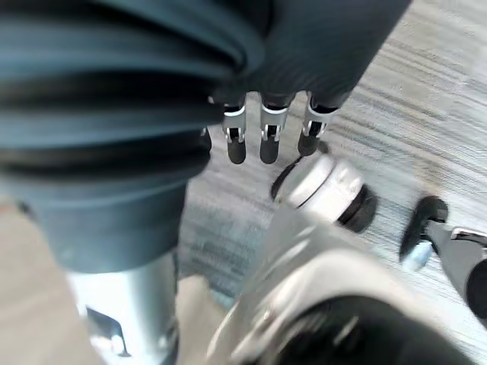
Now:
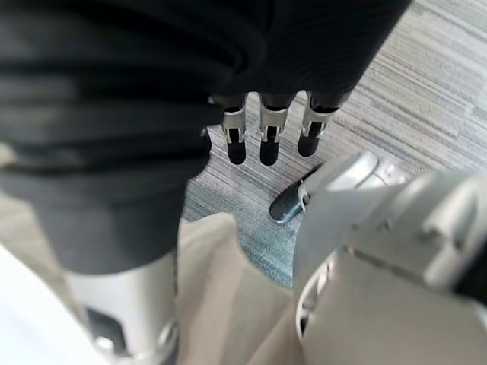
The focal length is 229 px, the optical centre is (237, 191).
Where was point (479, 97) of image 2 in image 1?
[473, 67]
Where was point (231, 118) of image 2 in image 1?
on the gripper
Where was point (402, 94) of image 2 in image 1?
[383, 77]
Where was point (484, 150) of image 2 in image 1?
[476, 128]
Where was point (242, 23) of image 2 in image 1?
on the gripper
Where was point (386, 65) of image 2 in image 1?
hidden
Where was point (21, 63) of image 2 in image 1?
on the gripper
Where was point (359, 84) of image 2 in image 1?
hidden
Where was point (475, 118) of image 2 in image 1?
[467, 93]
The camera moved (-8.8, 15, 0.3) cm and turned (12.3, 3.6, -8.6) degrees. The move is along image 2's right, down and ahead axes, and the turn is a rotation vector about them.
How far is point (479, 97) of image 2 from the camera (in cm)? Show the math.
Same point in image 1: (473, 67)
Lens distortion: too large to triangulate
Estimated depth ≈ 54.8 cm
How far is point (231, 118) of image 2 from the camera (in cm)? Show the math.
Same point in image 1: it moves with the camera, so can't triangulate
Estimated depth ≈ 17.3 cm
